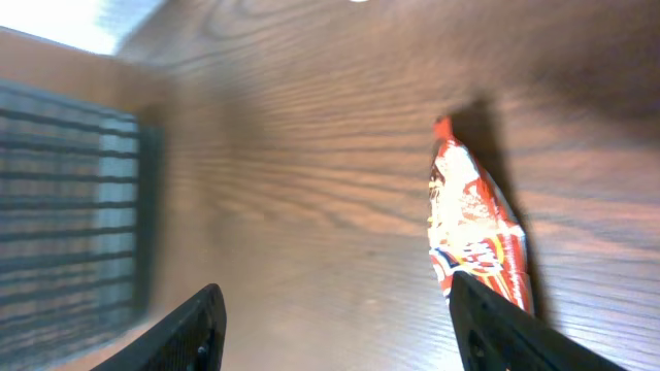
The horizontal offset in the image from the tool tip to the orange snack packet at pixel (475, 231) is 8 cm to the right.
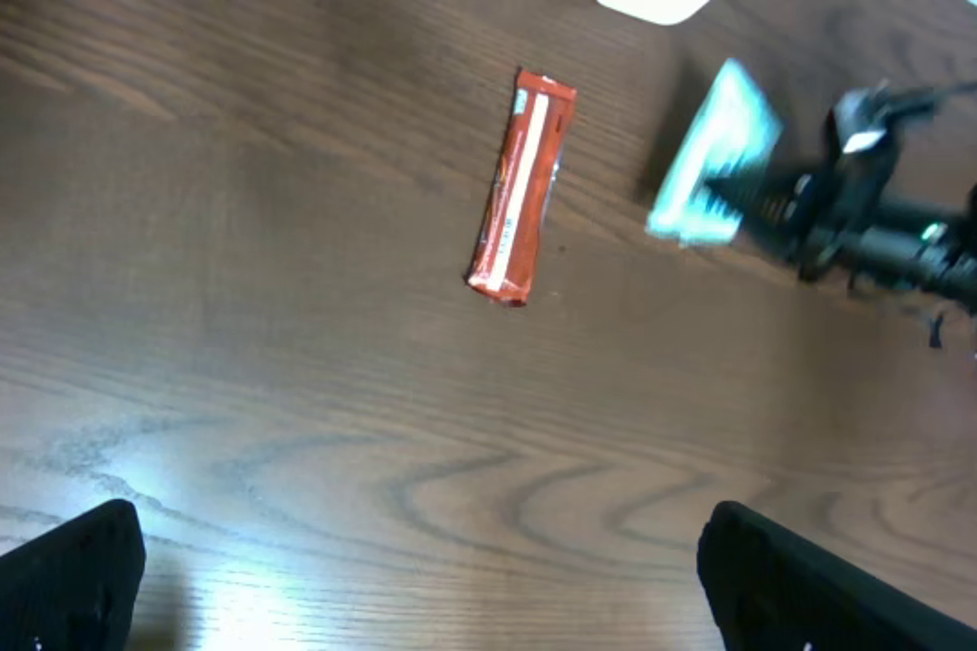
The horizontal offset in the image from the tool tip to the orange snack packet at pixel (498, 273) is 6 cm to the right.
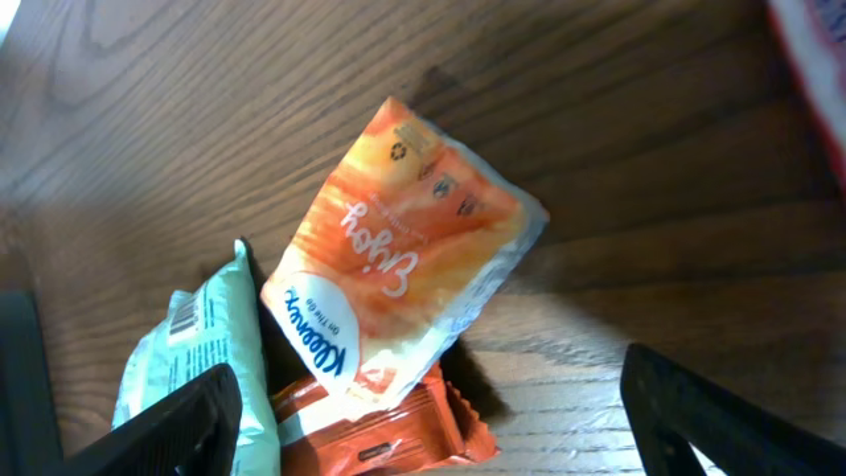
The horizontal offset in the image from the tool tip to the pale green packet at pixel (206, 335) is 8 cm to the left.
